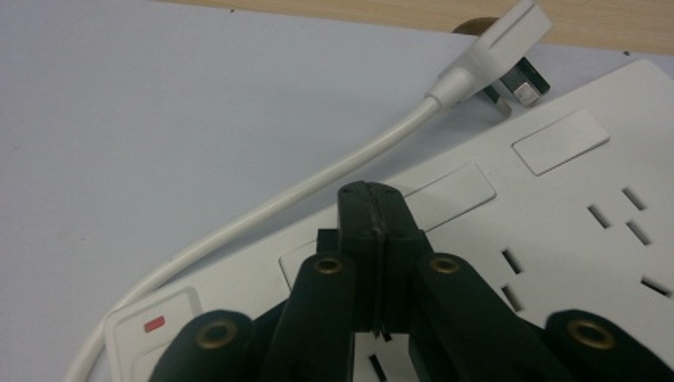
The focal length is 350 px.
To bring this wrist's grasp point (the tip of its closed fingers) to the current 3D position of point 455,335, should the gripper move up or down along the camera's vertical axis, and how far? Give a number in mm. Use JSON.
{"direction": "down", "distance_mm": 16}

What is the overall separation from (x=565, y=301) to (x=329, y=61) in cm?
14.2

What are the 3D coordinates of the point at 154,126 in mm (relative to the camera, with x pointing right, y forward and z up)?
(-91, 173, 32)

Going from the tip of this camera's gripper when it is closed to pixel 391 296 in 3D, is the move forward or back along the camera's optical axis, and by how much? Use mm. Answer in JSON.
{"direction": "back", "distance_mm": 37}

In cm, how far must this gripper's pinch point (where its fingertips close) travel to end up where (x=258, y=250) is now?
3.7

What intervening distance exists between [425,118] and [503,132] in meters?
0.028

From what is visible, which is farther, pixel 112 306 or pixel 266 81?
pixel 266 81

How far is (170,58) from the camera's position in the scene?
190 millimetres

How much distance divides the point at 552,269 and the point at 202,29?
0.671 ft

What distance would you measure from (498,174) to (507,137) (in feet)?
0.049

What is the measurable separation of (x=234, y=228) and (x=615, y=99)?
14.5 centimetres

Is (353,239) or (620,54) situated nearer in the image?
(353,239)

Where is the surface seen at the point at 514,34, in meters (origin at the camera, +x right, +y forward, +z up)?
(0.065, 0.125, 0.057)

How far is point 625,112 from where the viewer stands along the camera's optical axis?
11.8 cm

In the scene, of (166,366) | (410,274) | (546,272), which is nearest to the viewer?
(166,366)

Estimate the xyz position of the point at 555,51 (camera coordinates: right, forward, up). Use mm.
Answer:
(102, 159, 64)

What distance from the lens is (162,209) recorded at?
154 mm

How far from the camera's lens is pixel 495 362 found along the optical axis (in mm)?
49

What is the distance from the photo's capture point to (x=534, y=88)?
14.2 centimetres

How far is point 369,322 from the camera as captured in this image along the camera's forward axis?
8.2 cm

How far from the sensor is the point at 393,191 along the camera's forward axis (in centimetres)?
10.2

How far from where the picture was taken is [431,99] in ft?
0.441

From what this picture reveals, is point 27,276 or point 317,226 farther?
point 27,276

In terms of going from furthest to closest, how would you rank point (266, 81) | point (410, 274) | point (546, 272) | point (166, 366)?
point (266, 81)
point (546, 272)
point (410, 274)
point (166, 366)

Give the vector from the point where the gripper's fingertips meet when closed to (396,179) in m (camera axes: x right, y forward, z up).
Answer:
(0.012, 0.006, 0.010)

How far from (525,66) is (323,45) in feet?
0.316

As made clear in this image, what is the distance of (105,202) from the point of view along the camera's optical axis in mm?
159
